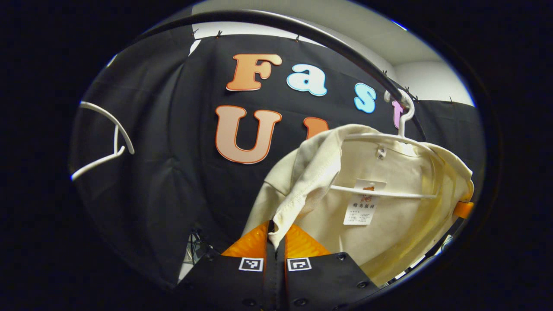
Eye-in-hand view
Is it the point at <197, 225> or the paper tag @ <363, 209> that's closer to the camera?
the paper tag @ <363, 209>
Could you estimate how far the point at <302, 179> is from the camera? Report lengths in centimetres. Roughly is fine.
around 13 centimetres
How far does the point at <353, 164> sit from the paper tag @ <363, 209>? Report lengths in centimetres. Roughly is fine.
around 8 centimetres
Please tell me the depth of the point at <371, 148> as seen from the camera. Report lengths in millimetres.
around 160 millimetres
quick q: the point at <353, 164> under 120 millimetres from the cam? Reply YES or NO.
NO
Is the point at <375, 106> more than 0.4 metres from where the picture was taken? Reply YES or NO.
YES
